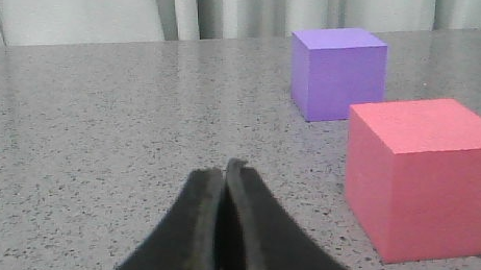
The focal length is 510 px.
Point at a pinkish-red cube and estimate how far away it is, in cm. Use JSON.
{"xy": [432, 169], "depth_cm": 23.1}
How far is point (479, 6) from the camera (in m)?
0.673
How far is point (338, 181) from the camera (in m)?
0.317
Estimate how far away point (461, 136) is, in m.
0.241
